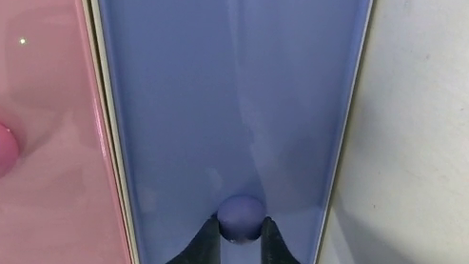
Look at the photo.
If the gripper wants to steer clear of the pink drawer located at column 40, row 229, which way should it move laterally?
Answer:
Right.
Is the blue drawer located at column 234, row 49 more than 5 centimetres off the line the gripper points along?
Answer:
Yes.
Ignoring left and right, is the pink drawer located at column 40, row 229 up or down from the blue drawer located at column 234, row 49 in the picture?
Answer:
Down.
